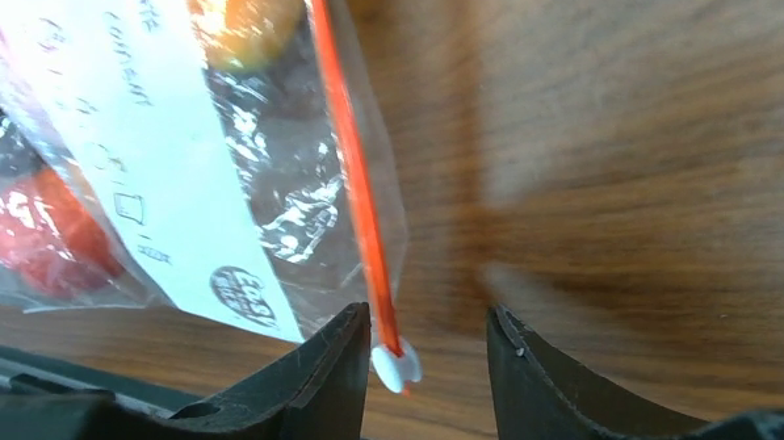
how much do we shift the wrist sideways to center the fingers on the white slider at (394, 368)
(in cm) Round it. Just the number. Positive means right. -1
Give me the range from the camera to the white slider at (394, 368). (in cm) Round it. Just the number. 16
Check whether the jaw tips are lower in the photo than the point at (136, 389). no
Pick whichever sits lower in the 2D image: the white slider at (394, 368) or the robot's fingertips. the white slider at (394, 368)
